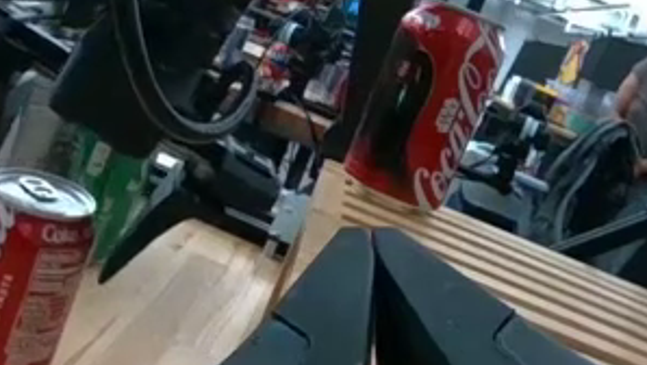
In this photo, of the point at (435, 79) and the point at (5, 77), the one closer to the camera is the point at (5, 77).
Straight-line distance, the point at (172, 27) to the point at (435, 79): 18 centimeters.
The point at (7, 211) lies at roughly 26 centimeters from the camera.
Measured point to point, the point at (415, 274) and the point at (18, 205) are 22 centimeters apart.
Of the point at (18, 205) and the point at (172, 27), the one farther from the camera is the point at (172, 27).
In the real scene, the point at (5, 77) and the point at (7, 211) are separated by 11 centimeters, point to point.
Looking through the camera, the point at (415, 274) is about 9 centimeters away.
